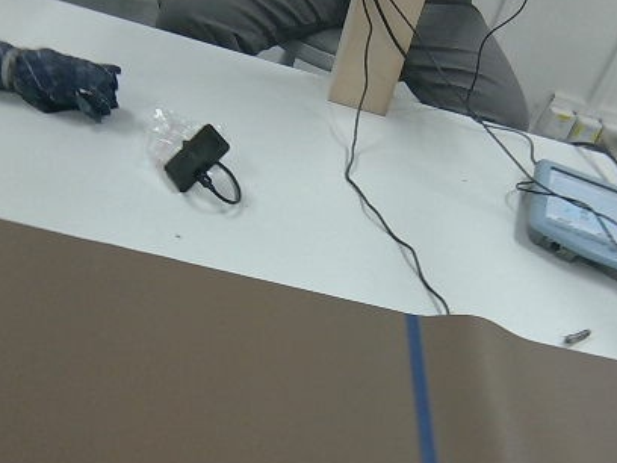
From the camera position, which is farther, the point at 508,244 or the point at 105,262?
the point at 508,244

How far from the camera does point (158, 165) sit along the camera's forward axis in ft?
2.703

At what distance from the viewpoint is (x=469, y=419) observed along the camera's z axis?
0.465 meters

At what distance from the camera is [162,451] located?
38.9 centimetres

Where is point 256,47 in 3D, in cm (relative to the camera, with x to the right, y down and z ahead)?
(-9.4, -33.2, 131.0)

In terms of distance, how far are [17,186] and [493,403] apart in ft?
1.688

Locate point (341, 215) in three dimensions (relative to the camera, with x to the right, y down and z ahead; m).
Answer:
(0.039, -0.019, 0.847)

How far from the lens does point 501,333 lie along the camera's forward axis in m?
0.553

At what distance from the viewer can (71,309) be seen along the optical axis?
463mm

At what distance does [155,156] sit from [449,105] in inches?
26.21

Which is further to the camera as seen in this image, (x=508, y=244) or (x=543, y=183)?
(x=543, y=183)

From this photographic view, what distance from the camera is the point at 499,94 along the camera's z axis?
51.99 inches

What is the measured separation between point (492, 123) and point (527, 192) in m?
0.236

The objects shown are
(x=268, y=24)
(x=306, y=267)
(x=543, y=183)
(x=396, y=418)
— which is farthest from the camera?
(x=268, y=24)

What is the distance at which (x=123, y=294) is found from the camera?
487 millimetres

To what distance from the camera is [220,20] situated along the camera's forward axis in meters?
1.253

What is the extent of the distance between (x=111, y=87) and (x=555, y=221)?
580 mm

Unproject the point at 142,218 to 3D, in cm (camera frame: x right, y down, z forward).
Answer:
(-17.0, -1.3, 73.6)

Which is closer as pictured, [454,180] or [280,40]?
[454,180]

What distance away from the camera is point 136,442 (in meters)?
0.390

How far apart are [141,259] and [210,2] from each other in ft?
2.744

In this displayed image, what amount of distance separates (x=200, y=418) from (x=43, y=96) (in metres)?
0.562

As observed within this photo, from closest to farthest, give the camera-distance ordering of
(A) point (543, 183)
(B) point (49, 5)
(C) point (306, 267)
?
(C) point (306, 267), (A) point (543, 183), (B) point (49, 5)
